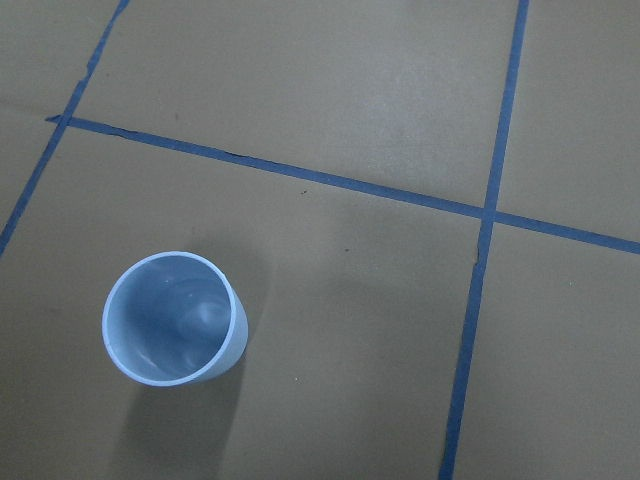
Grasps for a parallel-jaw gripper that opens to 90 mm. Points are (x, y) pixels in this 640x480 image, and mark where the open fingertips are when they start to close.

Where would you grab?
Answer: [[184, 390], [236, 283]]

